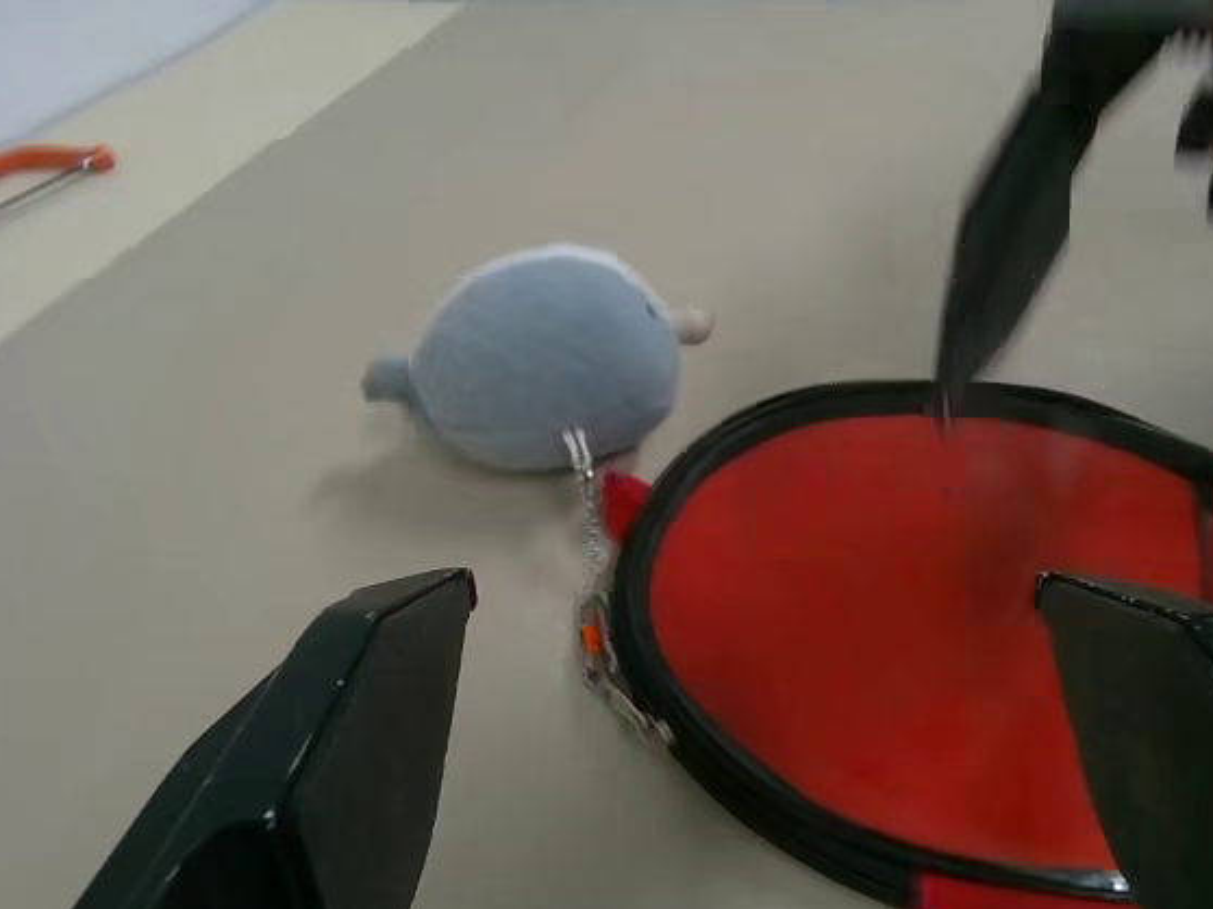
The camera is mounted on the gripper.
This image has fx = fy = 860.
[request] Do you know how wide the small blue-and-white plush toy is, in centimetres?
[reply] 6.9 centimetres
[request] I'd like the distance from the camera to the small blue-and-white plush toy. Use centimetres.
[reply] 23.9 centimetres
